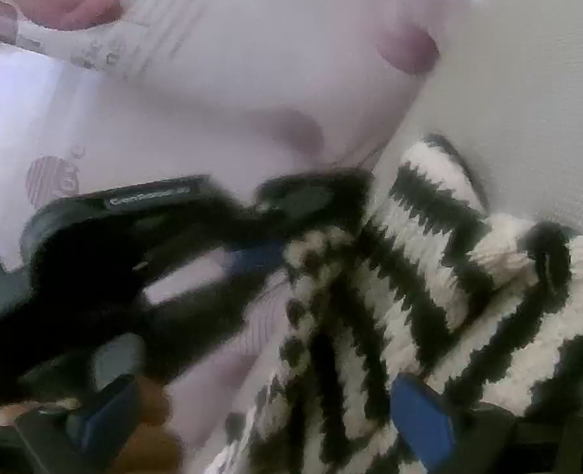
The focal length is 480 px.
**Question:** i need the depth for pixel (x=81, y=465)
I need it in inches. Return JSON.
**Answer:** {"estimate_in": 2.6}

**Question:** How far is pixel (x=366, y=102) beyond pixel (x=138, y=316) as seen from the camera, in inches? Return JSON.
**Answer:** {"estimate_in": 10.2}

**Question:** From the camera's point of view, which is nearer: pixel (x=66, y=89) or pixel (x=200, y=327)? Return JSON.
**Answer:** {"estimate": "pixel (x=200, y=327)"}

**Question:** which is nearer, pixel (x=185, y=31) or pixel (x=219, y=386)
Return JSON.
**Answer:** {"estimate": "pixel (x=185, y=31)"}

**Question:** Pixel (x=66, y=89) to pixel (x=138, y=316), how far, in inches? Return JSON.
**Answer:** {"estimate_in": 15.8}

